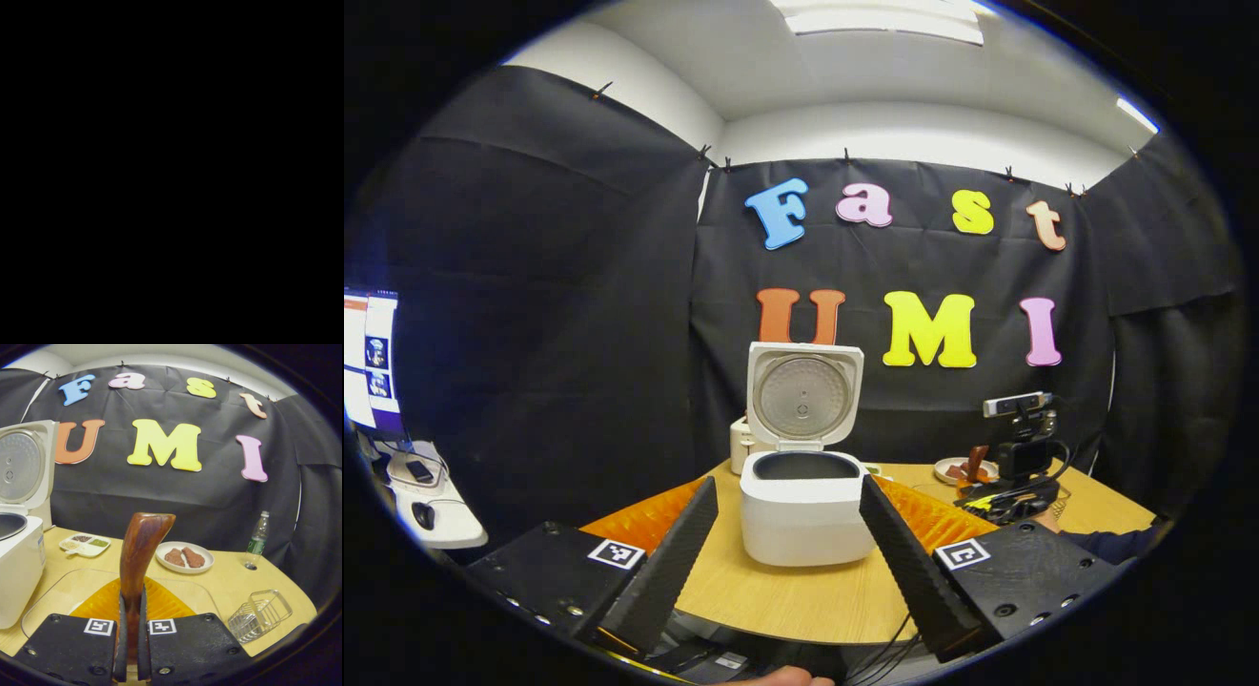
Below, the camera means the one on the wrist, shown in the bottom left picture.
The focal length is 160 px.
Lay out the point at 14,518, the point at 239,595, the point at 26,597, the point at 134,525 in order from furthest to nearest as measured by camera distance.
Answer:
the point at 239,595 → the point at 14,518 → the point at 26,597 → the point at 134,525

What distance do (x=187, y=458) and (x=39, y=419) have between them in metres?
0.877

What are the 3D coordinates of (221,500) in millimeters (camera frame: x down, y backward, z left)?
(-79, -698, -243)

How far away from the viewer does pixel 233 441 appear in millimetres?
673

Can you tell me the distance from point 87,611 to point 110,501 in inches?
24.35

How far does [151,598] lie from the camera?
0.096m

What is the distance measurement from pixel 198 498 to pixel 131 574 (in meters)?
0.627

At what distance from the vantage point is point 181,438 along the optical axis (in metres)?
0.650

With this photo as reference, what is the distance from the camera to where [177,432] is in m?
0.644

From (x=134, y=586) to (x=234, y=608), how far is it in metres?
0.302

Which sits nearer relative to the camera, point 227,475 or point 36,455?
point 36,455

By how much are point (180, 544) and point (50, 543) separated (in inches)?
18.74

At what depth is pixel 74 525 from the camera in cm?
60.6

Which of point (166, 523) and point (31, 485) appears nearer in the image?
point (166, 523)

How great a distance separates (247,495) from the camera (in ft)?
2.332

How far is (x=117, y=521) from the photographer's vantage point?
0.645 meters

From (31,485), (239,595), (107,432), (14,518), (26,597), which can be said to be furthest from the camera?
(107,432)

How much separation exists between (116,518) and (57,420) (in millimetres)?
715

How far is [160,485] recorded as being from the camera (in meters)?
0.659

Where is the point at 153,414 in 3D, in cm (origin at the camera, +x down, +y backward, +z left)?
(-58.2, -61.2, 4.5)

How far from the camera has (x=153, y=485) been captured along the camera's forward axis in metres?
0.654

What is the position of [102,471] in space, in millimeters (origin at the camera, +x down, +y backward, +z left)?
(-230, -606, 300)

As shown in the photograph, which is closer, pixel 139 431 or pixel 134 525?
pixel 134 525
